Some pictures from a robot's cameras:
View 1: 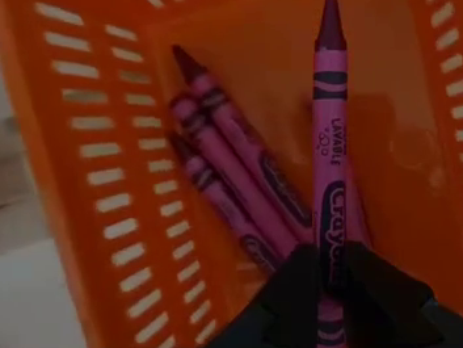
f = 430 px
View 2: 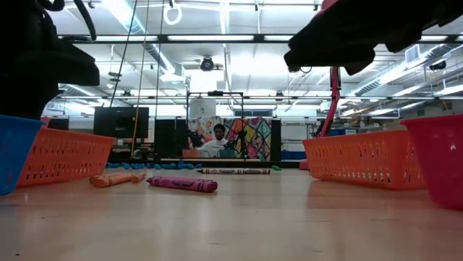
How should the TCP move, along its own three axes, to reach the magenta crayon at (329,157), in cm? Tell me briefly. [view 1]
0.1 cm to the left, 2.7 cm up and 0.1 cm forward in the hand's frame.

